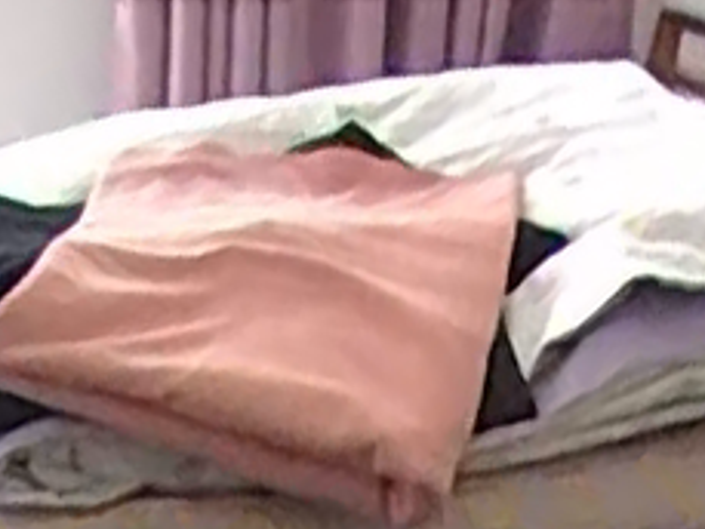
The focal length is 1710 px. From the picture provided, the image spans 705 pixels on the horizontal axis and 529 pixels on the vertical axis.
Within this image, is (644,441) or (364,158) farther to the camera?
(364,158)

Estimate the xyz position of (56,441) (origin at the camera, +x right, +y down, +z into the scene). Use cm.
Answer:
(-14.2, 8.5, 81.7)

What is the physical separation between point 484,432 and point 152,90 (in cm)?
158.9

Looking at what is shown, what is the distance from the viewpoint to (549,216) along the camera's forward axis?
1.021 metres

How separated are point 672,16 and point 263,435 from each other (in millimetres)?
2097

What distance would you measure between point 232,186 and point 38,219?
13.4 centimetres

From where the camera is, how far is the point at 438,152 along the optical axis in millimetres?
1178

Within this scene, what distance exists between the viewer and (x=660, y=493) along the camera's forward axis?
2.977ft

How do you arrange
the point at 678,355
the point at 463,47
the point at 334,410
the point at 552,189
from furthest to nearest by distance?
the point at 463,47, the point at 552,189, the point at 678,355, the point at 334,410

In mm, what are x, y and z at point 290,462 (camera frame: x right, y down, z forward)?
(-31, 99, 849)

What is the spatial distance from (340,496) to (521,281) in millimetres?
172

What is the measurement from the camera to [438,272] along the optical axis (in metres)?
0.952

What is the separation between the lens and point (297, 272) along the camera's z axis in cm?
92.4

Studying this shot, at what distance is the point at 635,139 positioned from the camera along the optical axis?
43.25 inches

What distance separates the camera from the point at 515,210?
1.027 meters

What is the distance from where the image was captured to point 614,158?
108.0 centimetres

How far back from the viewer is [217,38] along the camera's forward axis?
8.104ft

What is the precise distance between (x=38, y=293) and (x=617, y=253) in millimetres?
312

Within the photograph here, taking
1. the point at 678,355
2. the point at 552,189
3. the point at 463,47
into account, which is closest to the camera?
the point at 678,355

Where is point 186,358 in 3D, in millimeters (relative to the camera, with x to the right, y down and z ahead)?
(-81, 46, 827)

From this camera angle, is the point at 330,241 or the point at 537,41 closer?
the point at 330,241

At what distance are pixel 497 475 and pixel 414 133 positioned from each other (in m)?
0.383

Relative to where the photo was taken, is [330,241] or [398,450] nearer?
[398,450]
